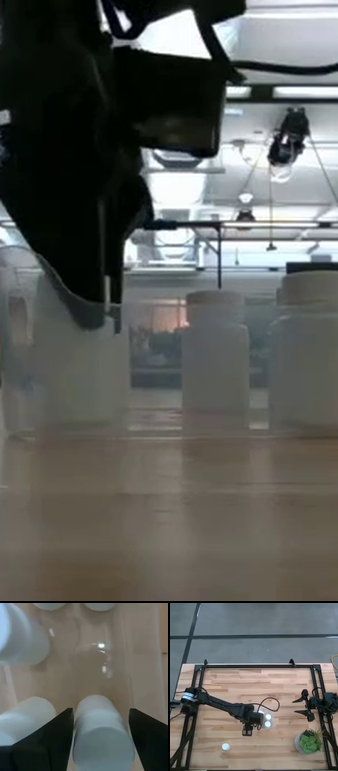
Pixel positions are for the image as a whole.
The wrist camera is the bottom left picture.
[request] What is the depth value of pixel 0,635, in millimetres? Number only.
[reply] 75
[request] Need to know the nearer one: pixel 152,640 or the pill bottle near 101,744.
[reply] pill bottle near 101,744
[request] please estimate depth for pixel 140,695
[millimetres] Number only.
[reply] 160
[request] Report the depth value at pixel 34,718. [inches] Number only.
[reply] 4.3
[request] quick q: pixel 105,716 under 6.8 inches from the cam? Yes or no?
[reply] Yes.
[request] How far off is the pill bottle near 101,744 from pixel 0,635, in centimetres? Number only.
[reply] 8.0
